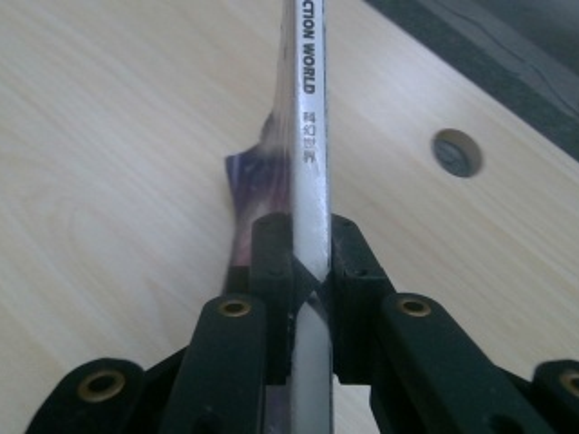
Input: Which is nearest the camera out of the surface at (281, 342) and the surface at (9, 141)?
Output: the surface at (281, 342)
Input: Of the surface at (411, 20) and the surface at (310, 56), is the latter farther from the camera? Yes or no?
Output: no
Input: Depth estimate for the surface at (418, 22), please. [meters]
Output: about 1.411 m
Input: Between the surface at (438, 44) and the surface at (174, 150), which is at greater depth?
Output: the surface at (438, 44)
